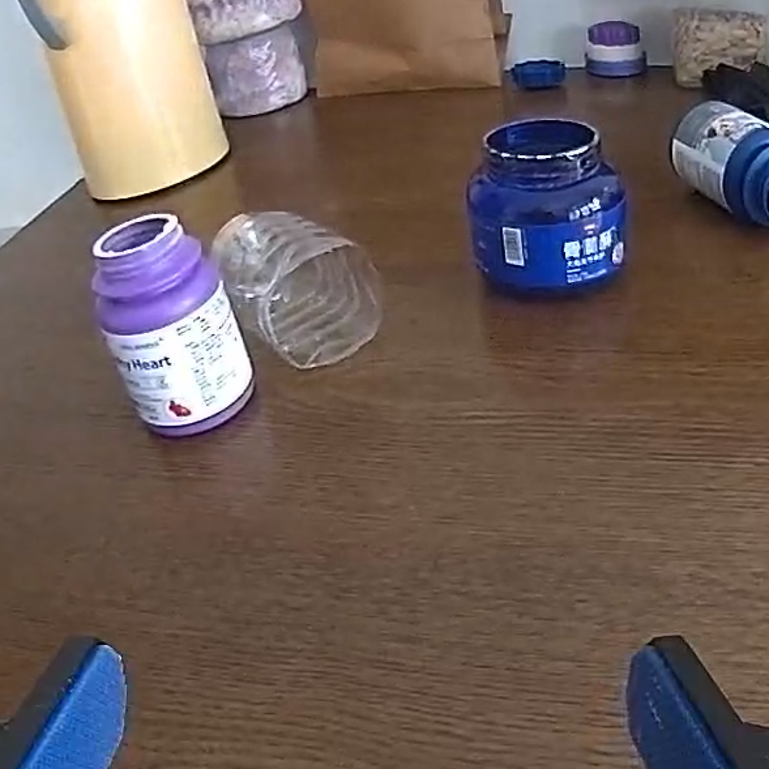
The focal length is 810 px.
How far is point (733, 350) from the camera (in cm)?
36.7
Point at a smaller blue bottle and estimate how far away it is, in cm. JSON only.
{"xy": [733, 158], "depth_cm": 42.9}
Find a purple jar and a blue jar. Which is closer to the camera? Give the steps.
Purple jar: pixel (161, 300), depth ≈ 34.8 cm
Blue jar: pixel (545, 193), depth ≈ 39.1 cm
Depths: 34.8 < 39.1
Closer to the camera: purple jar
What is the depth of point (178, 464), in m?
0.378
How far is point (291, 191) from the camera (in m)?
0.617
